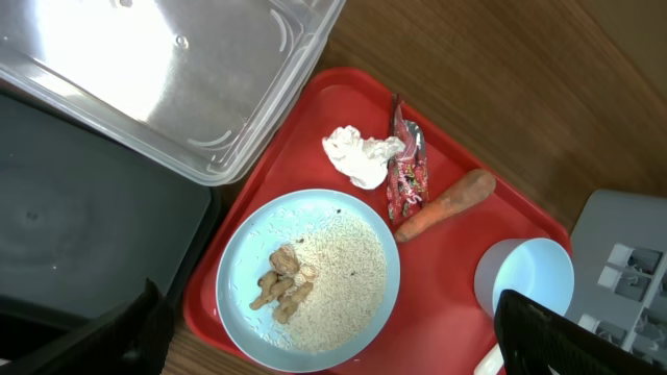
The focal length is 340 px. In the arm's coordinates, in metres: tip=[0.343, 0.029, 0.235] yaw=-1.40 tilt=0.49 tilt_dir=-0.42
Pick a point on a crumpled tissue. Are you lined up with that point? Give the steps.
Crumpled tissue: at (354, 156)
Spot straight below the gripper: (262, 210)
Error right in the image ~ 0.086 m
Error up in the image ~ 0.052 m
Image right, in the arm's axes = (cos(yaw), sin(yaw)) = (cos(-1.40), sin(-1.40)) = (0.170, -0.985)
Image up, in the arm's axes = (-sin(yaw), cos(yaw)) = (0.985, 0.170)
Move = error right * image right + error up * image up = 0.086 * (0.170, -0.985) + 0.052 * (0.985, 0.170) = (0.066, -0.076) m
Goal = tip + move = (0.343, 0.029) + (0.066, -0.076) = (0.409, -0.047) m
Length of the move = sqrt(0.066**2 + (-0.076)**2) = 0.101 m
Lined up (within 0.02 m)? 0.101 >= 0.02, so no
